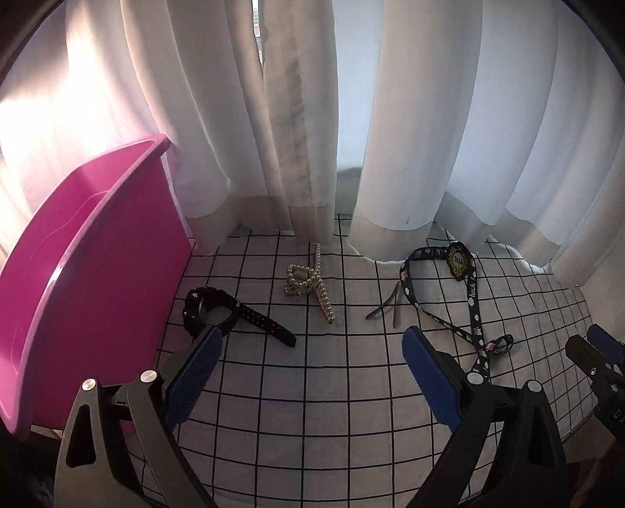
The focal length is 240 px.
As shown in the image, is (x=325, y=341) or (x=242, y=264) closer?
(x=325, y=341)

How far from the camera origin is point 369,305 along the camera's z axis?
0.291 metres

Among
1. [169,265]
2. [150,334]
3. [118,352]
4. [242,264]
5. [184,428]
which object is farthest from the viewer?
[242,264]

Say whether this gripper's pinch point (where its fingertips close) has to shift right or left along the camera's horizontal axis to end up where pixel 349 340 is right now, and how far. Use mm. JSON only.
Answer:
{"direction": "right", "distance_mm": 42}

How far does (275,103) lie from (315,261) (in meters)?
0.190

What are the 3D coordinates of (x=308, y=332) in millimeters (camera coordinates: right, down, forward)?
(-5, 83, 270)

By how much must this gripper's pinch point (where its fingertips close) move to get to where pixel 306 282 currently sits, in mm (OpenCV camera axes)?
(-7, -9, 148)

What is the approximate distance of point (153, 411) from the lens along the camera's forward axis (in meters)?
0.050

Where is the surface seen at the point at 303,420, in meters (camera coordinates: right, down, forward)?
(-0.009, 0.163, 0.207)

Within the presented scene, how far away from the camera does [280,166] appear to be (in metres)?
0.253

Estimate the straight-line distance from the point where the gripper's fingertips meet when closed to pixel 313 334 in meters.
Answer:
0.147

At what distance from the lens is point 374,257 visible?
32.9 cm

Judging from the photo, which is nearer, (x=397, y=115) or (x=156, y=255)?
(x=397, y=115)

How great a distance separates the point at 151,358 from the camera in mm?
234

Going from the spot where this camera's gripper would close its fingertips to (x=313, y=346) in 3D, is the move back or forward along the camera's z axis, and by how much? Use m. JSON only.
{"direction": "forward", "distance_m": 0.129}

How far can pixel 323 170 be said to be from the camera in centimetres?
25.6

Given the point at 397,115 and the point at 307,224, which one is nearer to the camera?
the point at 397,115

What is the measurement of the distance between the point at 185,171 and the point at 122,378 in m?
0.250

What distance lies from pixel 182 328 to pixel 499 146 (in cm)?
46.8

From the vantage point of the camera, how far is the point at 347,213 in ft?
1.294

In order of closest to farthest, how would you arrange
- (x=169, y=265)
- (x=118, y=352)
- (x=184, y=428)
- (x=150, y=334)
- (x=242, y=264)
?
1. (x=118, y=352)
2. (x=184, y=428)
3. (x=150, y=334)
4. (x=169, y=265)
5. (x=242, y=264)

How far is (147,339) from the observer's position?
8.96 inches

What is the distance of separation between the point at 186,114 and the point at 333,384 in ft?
1.087

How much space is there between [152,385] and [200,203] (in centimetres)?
27.0

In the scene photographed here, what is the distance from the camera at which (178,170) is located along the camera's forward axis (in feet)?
0.798

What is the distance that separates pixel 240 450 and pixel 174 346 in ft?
0.498

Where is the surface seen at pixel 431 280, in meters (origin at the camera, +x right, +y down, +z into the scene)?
(0.168, 0.029, 0.311)
